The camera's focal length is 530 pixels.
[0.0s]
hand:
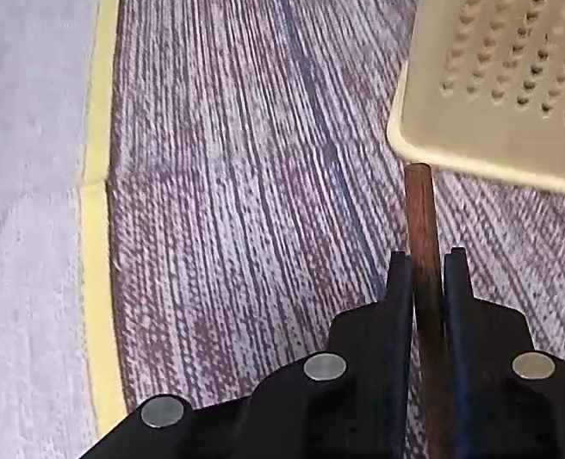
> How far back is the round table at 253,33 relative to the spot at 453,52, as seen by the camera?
Roughly 84mm farther from the camera.
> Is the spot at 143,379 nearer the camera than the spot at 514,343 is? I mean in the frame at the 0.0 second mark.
No.
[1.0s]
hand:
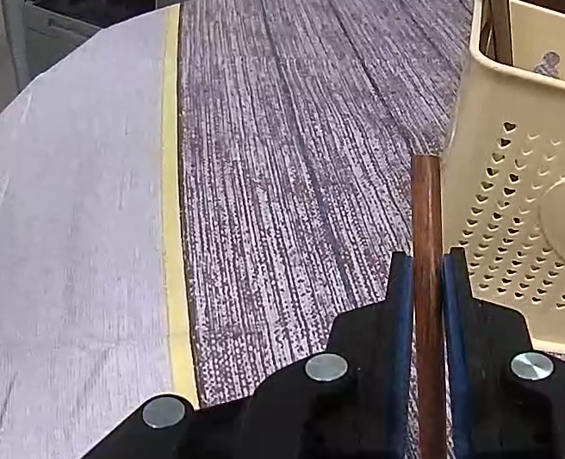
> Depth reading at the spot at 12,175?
Depth: 319mm.
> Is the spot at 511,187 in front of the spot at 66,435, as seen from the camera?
Yes.
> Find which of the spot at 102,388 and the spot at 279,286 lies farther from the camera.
The spot at 279,286 lies farther out.
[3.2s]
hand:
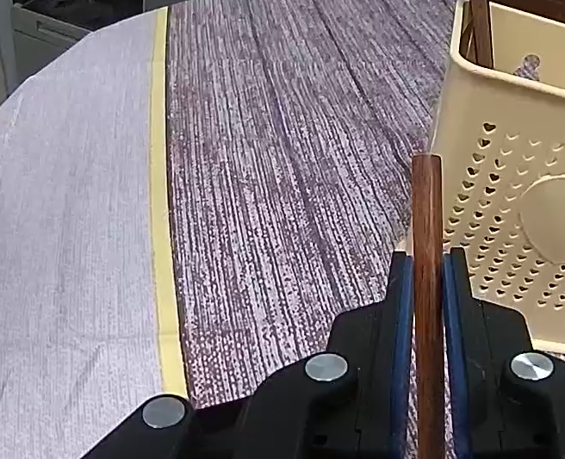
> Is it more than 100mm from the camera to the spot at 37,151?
Yes.
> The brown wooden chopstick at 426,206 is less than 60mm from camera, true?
No.
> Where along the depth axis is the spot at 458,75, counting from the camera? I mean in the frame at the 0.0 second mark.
Somewhere near 156mm.
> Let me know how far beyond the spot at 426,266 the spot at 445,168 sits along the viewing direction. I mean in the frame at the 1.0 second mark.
Approximately 79mm.
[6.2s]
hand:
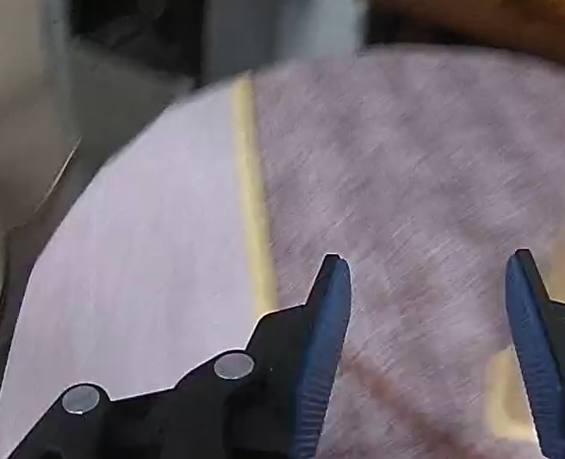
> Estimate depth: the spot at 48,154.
Its depth is about 994mm.
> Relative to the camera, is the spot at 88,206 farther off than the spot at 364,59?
No.
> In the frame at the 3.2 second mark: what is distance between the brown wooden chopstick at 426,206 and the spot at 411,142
Around 272mm, point to point.
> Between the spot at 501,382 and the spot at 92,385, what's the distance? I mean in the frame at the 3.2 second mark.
208mm or so.
